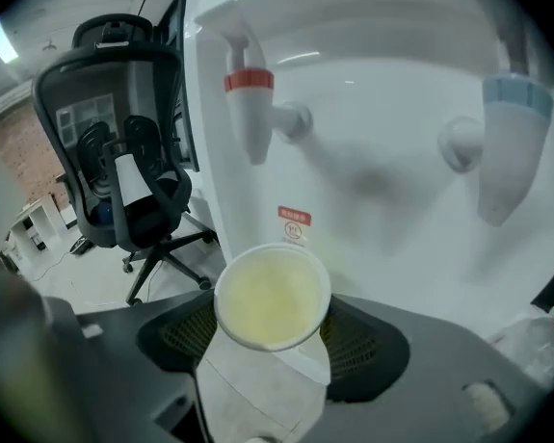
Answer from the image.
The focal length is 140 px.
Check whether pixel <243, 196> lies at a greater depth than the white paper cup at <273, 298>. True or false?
true
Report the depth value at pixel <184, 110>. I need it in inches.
36.1 inches
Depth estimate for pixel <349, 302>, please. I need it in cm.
6.5 centimeters
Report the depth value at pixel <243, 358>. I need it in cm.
40.0 centimeters
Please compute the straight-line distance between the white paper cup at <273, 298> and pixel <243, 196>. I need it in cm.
9.6 centimeters
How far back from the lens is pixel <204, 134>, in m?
0.106 meters
